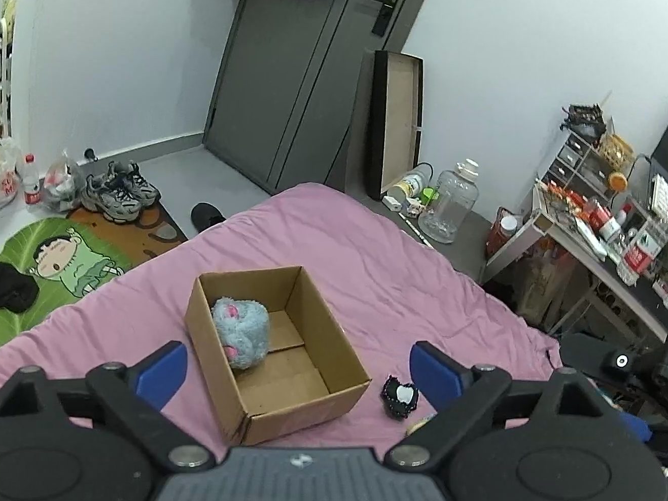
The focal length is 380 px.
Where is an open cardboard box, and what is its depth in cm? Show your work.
Pixel: (345, 349)
Edge pixels: (200, 369), (338, 324)
Size in pixels = sqrt((338 - 200)**2 + (369 - 324)**2) = 145 px
True size ~ 17.9 cm
Distance from the camera = focal length * true size / size in pixels = 380 * 17.9 / 145 = 46.9 cm
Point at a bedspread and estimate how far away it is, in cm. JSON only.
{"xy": [380, 261], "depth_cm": 74.1}
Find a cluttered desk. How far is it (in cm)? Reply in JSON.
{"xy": [609, 242], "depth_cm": 74.1}
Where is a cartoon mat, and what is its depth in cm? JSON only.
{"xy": [55, 266], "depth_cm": 99.5}
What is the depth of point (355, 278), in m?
0.684
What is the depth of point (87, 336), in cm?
42.9
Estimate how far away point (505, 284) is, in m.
1.198
